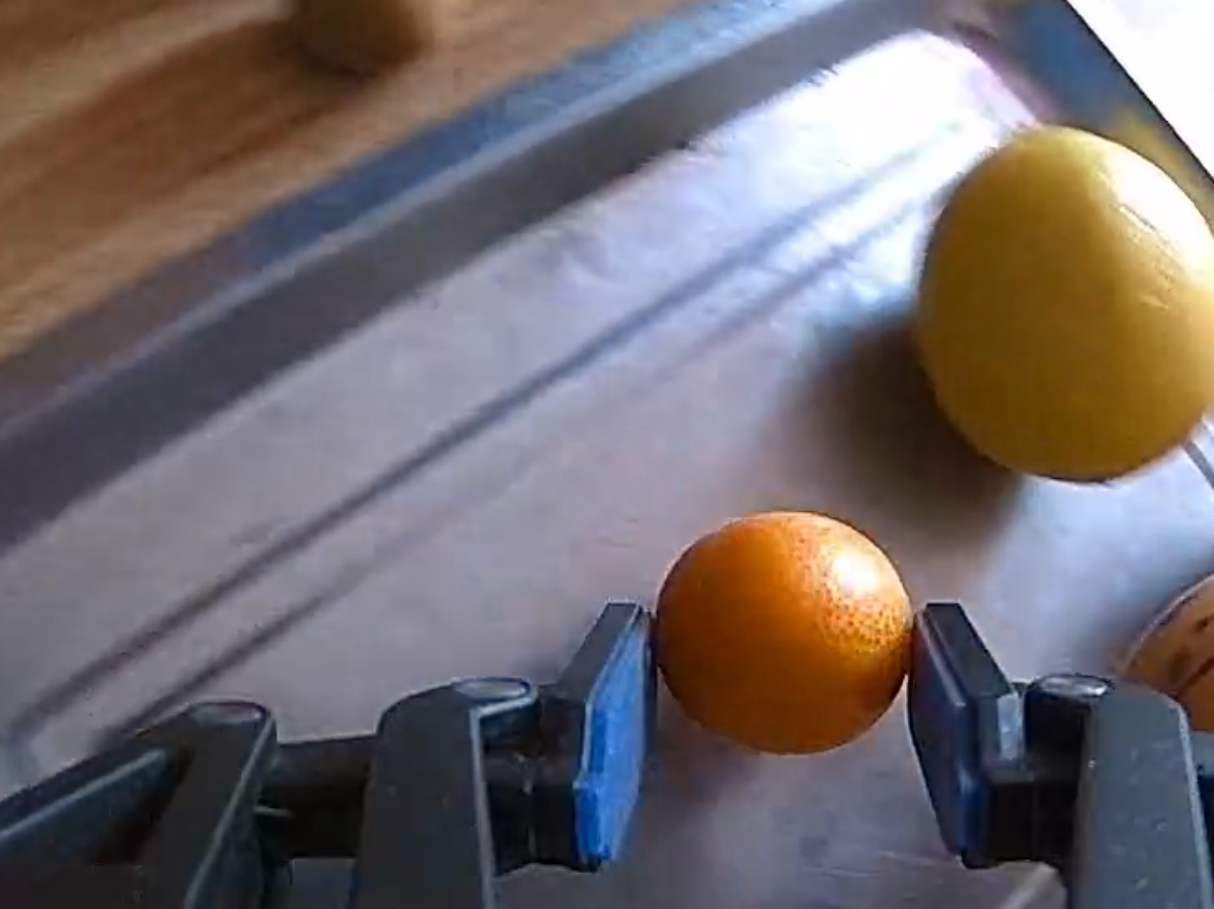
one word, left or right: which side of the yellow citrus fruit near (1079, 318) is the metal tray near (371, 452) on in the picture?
left

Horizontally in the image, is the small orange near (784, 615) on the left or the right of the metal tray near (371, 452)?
right

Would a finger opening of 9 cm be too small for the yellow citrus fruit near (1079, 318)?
no

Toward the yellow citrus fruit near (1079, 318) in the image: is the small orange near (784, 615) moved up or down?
up

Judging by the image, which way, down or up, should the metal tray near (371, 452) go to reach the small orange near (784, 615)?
down

